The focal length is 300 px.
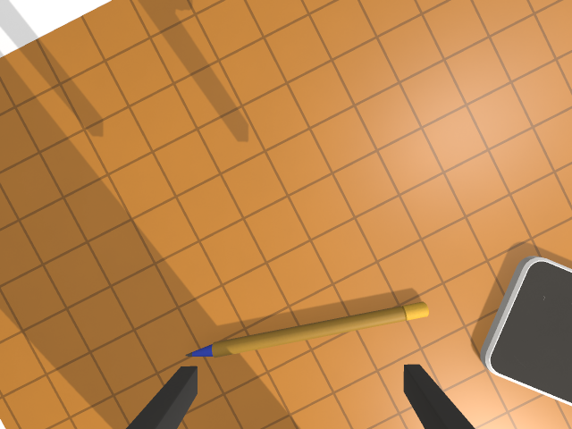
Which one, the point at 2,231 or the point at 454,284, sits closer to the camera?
the point at 454,284

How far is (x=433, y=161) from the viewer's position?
0.17 meters

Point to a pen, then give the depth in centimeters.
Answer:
[313, 331], 16.8 centimeters

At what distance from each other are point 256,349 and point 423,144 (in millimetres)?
150

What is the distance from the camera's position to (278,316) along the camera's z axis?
178mm

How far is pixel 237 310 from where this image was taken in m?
0.18

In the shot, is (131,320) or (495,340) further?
(131,320)

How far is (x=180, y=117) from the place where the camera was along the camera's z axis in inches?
7.06

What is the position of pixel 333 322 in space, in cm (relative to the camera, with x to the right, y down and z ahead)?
(2.8, 6.1, 16.9)

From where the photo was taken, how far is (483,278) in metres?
0.17

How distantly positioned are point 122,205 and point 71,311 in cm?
6.9

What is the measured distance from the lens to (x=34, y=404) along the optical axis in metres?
0.19

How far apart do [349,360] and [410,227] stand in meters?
0.09

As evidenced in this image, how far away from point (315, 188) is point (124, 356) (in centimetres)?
14.8

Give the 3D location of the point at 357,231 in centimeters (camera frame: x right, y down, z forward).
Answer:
(4.2, 1.0, 17.3)

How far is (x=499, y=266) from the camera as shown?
16.6 centimetres

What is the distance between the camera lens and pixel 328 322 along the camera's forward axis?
17.0 cm
